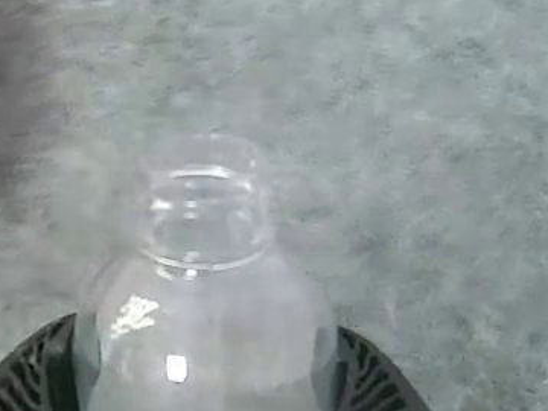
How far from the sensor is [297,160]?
236mm

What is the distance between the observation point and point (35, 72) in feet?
0.79

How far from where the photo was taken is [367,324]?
0.22 m

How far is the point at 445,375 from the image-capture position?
0.21 metres

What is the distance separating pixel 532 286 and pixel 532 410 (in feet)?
0.12

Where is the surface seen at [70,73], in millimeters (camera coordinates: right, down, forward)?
(-73, -47, 243)

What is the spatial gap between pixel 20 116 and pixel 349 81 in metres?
0.12

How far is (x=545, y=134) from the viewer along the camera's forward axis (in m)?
0.24

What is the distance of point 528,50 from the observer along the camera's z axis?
0.26m

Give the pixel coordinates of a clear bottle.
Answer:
(204, 306)

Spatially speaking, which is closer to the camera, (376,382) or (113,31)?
(376,382)

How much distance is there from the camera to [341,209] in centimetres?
23.0

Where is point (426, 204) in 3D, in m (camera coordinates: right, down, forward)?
(0.050, 0.000, 0.232)

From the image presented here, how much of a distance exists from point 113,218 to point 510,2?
16.3 centimetres

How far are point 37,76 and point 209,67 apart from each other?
6.2 cm

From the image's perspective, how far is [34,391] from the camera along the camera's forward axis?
4.20 inches

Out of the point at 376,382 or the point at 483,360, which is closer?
the point at 376,382
